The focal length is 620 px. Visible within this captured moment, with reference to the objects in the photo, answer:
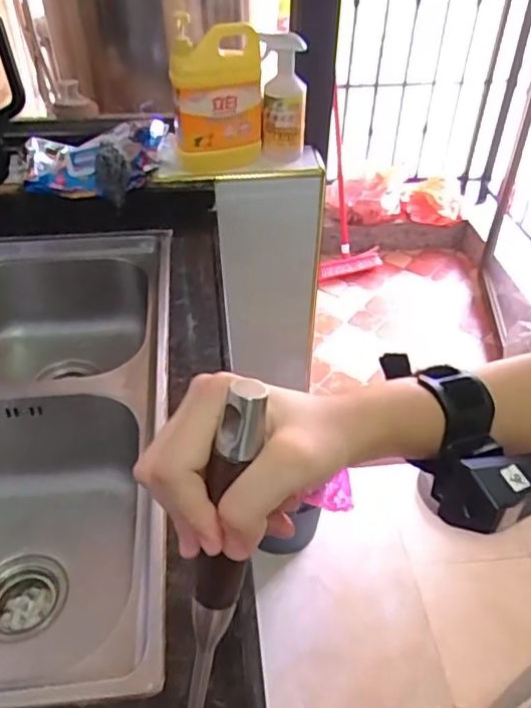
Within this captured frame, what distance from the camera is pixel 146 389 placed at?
81.9 cm

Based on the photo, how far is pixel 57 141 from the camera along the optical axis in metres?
1.106

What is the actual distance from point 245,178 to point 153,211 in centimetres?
18.3

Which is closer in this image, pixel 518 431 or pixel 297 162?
pixel 518 431

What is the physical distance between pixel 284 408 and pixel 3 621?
68.9 cm

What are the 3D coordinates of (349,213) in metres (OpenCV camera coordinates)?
(0.338, -0.564, 2.450)

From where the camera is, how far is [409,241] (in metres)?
2.578

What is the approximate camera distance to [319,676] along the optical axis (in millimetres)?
1263

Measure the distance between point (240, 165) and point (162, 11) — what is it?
51.7 cm

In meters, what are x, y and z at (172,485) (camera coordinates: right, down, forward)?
(-0.039, 0.055, 0.261)

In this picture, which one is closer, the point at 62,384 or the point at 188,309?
the point at 62,384

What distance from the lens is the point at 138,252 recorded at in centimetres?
103.3

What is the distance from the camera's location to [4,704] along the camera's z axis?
0.499 metres

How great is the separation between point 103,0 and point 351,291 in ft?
4.505

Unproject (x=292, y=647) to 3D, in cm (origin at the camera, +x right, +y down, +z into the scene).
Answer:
(5.6, 59.9, 128.5)

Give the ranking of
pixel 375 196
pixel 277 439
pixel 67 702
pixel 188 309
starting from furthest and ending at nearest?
pixel 375 196 → pixel 188 309 → pixel 67 702 → pixel 277 439

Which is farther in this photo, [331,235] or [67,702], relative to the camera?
[331,235]

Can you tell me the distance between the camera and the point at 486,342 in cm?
221.7

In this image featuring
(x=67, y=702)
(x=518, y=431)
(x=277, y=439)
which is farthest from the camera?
(x=67, y=702)

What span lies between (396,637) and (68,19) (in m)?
1.526

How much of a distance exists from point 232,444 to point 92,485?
25.81 inches

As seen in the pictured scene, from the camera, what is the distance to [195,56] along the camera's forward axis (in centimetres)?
98.0

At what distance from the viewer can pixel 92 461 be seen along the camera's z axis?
0.849 metres
